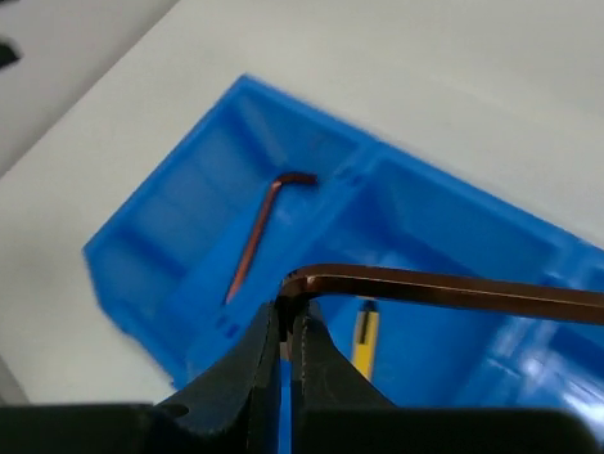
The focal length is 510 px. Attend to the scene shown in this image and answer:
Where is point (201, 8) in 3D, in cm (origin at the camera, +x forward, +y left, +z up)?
(70.1, 13.7, 29.7)

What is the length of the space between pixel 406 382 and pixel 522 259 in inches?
5.06

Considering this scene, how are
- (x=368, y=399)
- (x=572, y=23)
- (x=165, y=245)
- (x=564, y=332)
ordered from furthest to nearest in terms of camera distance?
(x=572, y=23) > (x=165, y=245) > (x=564, y=332) > (x=368, y=399)

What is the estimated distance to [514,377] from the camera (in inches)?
10.50

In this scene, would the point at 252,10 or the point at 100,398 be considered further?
the point at 252,10

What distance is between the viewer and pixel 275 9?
2.129 feet

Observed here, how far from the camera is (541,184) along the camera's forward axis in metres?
0.43

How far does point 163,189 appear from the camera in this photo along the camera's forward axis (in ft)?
1.37

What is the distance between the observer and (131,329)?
40.1 centimetres

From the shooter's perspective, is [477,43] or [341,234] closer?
[341,234]

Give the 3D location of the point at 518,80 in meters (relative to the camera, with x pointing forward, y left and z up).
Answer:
(0.487, -0.208, 0.140)

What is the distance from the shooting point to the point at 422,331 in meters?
0.40

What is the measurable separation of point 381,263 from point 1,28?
51.7 centimetres

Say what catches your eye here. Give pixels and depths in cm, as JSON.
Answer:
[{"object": "tray", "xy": [193, 210], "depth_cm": 45.1}, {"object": "resting hex key", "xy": [258, 228], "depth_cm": 47.9}, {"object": "carried hex key", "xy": [500, 299], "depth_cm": 11.8}]

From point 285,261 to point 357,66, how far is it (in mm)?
303

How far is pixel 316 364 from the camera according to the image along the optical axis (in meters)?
0.09

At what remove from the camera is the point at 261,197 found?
19.72 inches

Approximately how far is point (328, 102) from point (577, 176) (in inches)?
10.07
